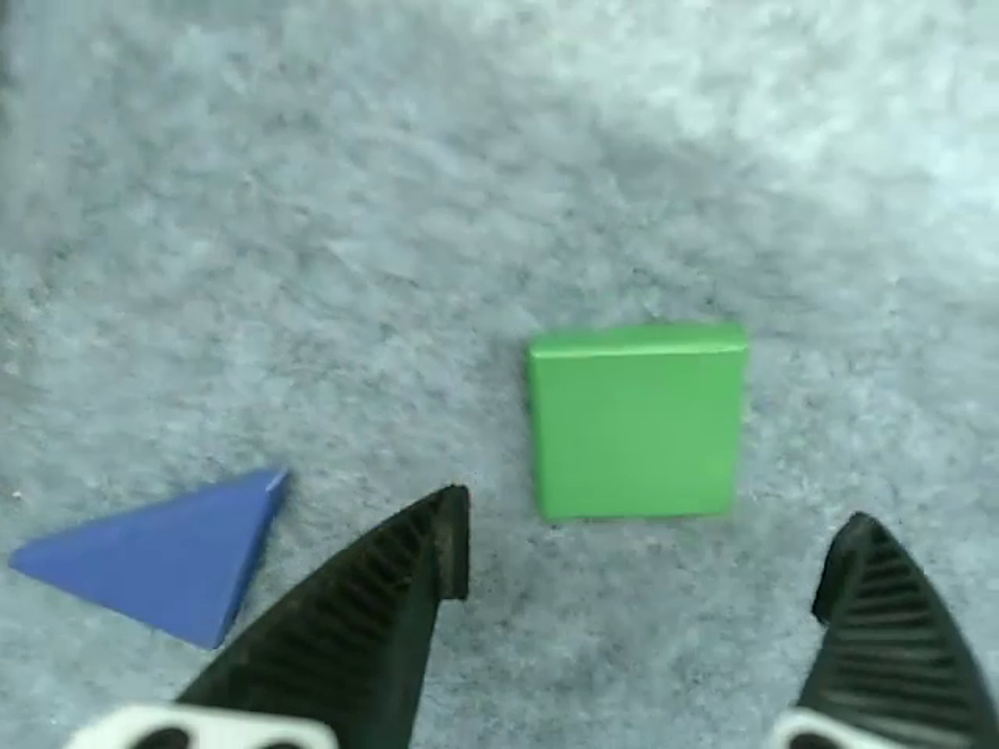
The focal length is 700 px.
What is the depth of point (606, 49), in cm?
10.2
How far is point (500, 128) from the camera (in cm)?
10.7
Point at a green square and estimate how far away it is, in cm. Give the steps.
Pixel: (636, 406)
Endpoints: (532, 424), (740, 418)
Size in pixels = sqrt((740 - 532)**2 + (424 - 418)**2) = 208 px
Real size ~ 3.5 cm
Distance from the camera = focal length * real size / size in pixels = 700 * 3.5 / 208 = 11.8 cm
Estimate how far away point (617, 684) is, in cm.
15.7
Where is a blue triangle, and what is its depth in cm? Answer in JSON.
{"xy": [172, 562], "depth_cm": 13.8}
